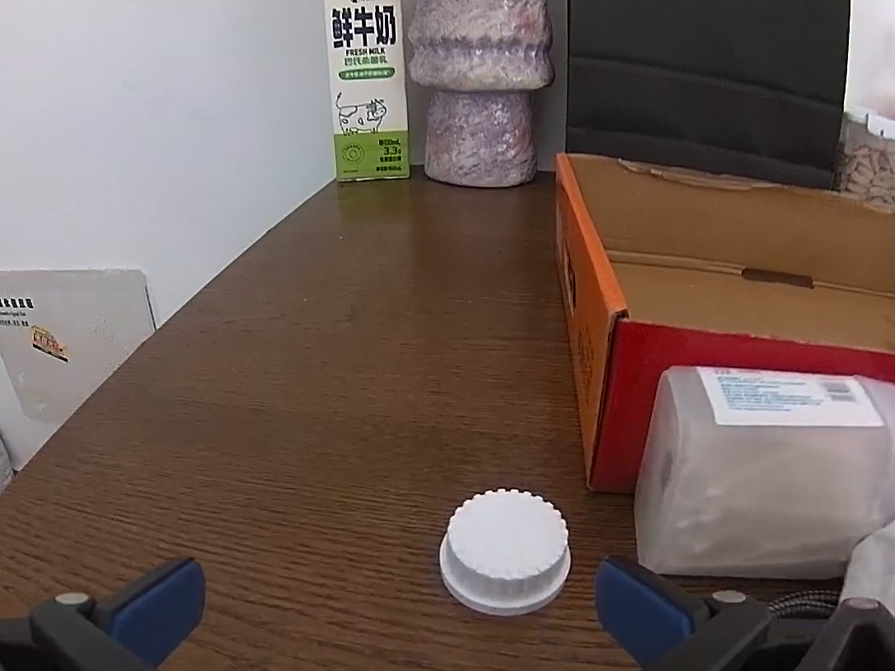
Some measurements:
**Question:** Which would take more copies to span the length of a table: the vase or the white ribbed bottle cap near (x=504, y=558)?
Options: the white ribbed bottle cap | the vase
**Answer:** the white ribbed bottle cap

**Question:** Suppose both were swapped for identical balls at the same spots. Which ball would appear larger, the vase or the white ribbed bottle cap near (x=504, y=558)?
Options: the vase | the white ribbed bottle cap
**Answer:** the white ribbed bottle cap

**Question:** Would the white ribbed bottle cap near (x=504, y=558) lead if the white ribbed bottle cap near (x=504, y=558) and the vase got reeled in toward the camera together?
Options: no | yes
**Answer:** yes

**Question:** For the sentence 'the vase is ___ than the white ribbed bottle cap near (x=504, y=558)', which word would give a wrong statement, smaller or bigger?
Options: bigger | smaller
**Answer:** smaller

